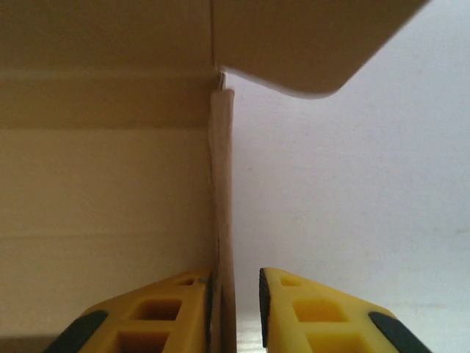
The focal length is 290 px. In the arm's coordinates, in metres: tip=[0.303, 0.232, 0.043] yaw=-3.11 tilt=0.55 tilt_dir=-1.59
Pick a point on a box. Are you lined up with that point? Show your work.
Box: pixel (89, 176)
Spot straight below the gripper: (237, 267)
Error right in the image ~ -0.061 m
Error up in the image ~ 0.038 m
Image right, in the arm's axes = (cos(yaw), sin(yaw)) = (cos(-3.11), sin(-3.11)) = (-1.000, -0.032)
Image up, in the arm's axes = (-sin(yaw), cos(yaw)) = (0.032, -1.000)
Move = error right * image right + error up * image up = -0.061 * (-1.000, -0.032) + 0.038 * (0.032, -1.000) = (0.062, -0.036) m
Goal = tip + move = (0.303, 0.232) + (0.062, -0.036) = (0.365, 0.196) m
Length of the move = sqrt(0.062**2 + (-0.036)**2) = 0.072 m
Lined up (within 0.02 m)? 0.072 >= 0.02, so no
